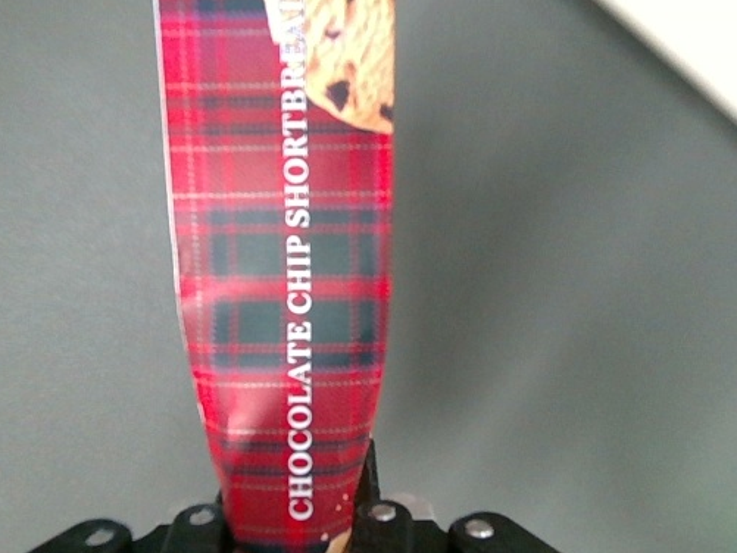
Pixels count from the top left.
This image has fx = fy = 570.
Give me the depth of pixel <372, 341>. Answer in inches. It's 4.1 in away.
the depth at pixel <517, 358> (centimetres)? 37.8 cm from the camera.
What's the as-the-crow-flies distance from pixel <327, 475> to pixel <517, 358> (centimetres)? Around 29.3 cm.
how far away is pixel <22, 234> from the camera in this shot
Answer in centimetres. 31.3 cm, roughly.
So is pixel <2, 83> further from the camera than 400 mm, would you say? no
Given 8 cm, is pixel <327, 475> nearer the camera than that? no
